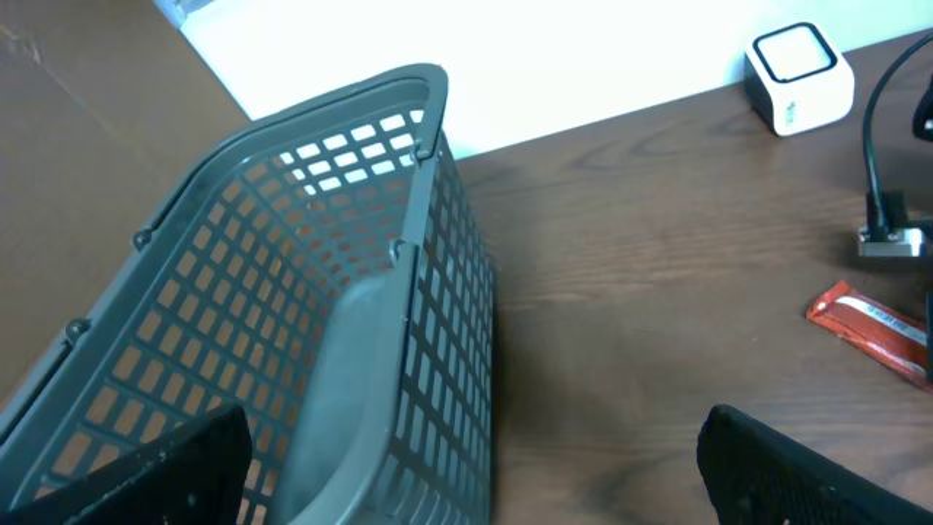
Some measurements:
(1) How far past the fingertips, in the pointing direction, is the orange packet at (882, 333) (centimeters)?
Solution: 25.1
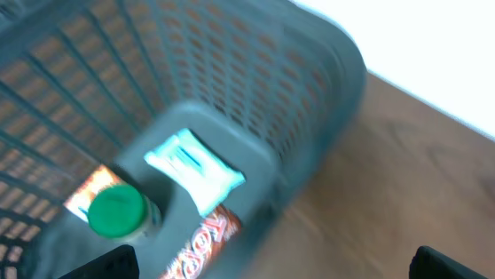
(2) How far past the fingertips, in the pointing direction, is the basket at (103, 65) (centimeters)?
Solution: 28.8
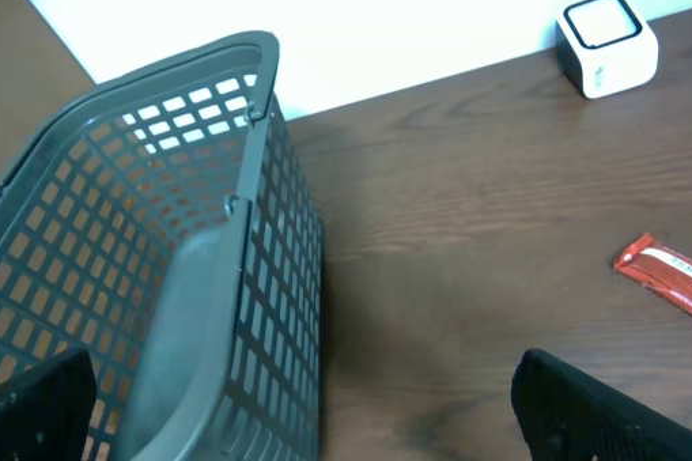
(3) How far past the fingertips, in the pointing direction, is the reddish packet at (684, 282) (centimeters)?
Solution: 25.1
